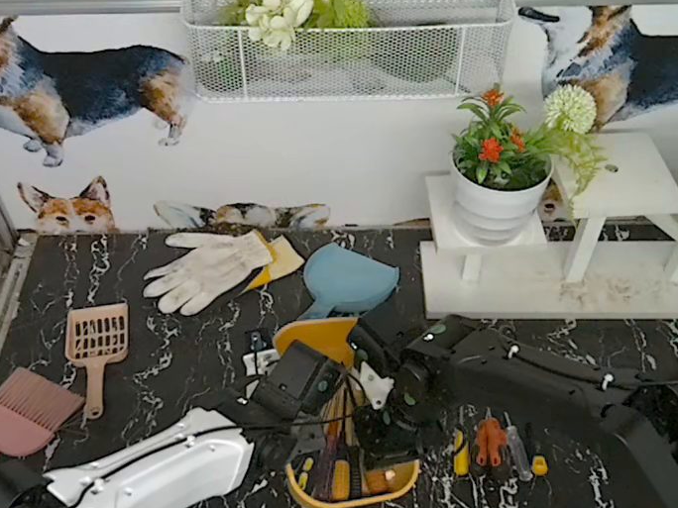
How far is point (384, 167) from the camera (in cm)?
120.0
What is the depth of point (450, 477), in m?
0.96
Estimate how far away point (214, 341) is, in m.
1.10
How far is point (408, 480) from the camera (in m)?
0.90
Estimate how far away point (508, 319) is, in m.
1.12
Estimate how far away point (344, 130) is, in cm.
112.2
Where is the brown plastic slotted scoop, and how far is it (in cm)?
(95, 337), 110.5 cm
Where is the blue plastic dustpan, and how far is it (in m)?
(340, 278), 1.184 m
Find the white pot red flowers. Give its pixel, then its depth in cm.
(487, 214), 94.6 cm
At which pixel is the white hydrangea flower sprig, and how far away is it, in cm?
(565, 140), 91.7 cm
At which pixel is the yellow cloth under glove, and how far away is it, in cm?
(282, 257), 119.3 cm
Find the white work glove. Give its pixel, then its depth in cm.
(186, 283), 113.9 cm
